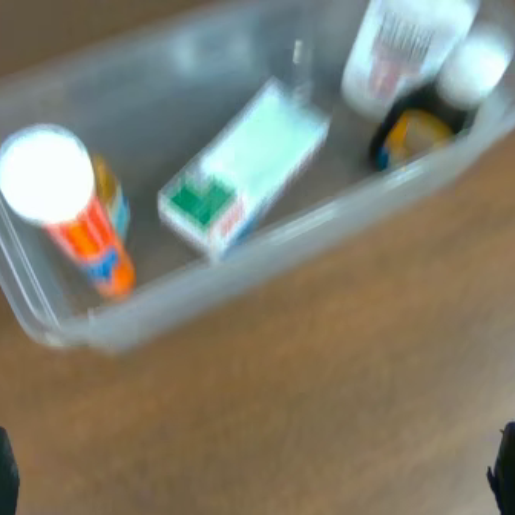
(1) With depth held fixed, what translation aligns the gripper with the white cap at pixel (42,169), in metres?
Solution: left: 0.084 metres; up: 0.025 metres
(2) Left or right of the claw is the container at pixel (152,91)?
Solution: left
(3) Looking down the gripper's axis, how far ahead of the tips is the container at pixel (152,91), in metres?
Solution: approx. 0.243 metres
(4) How far forward along the gripper's pointing direction does the white cap at pixel (42,169) sit relative to the gripper's fingertips, in metres?
Solution: approx. 0.120 metres
(5) To center the gripper's aim on the container at pixel (152,91), which vertical direction in the camera picture?
Solution: up
